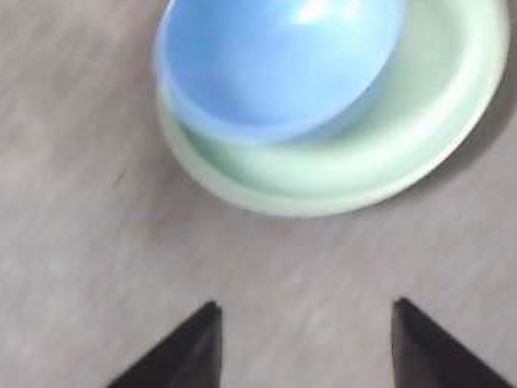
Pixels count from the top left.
Prompt: left or right for the blue bowl located at (x=279, y=34)
Response: left

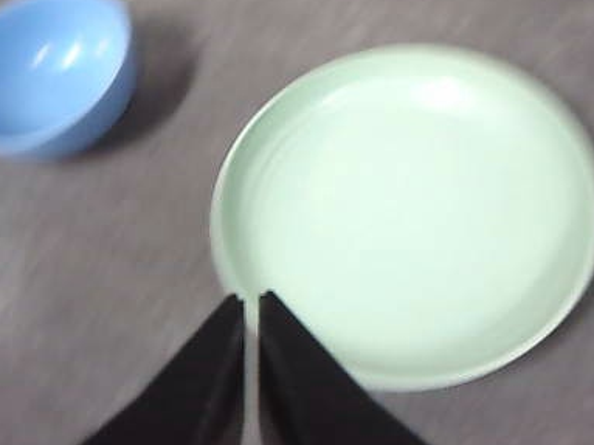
Prompt: left or right for the green plate located at (x=413, y=193)
Response: right

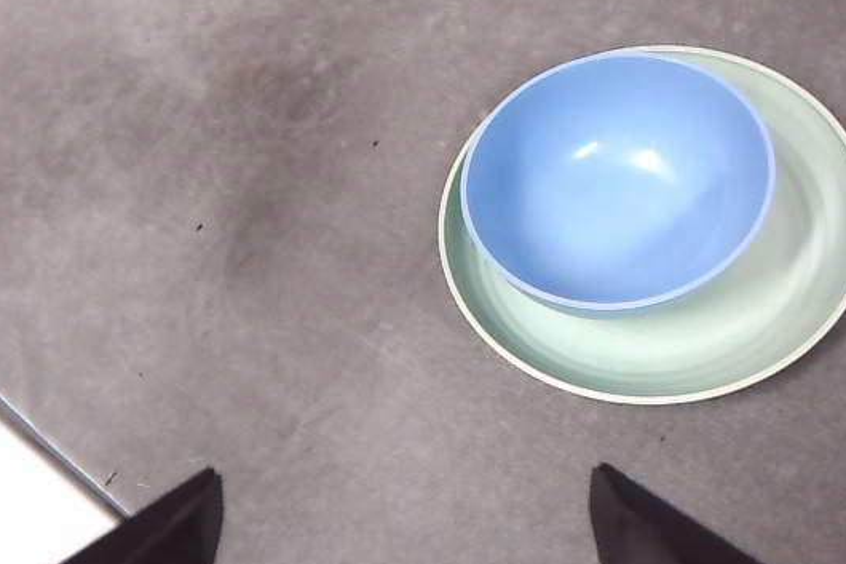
Prompt: left or right for the green plate located at (x=699, y=347)
Response: right

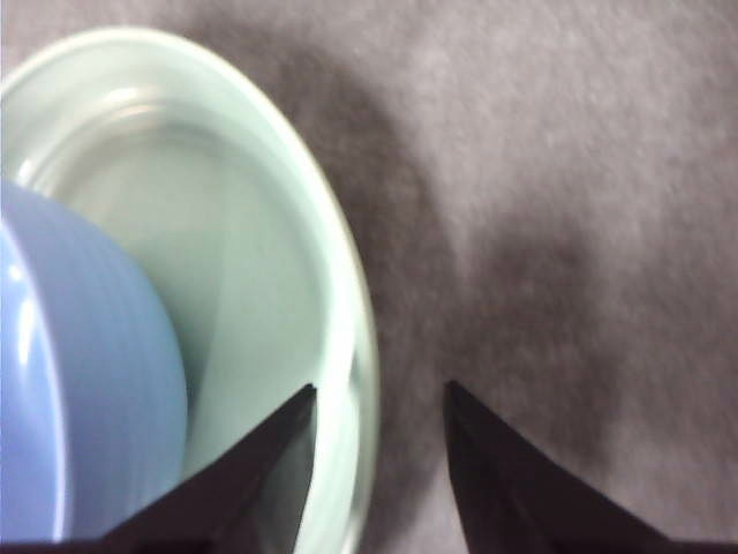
Prompt: left or right for the bowl located at (x=96, y=397)
Response: left

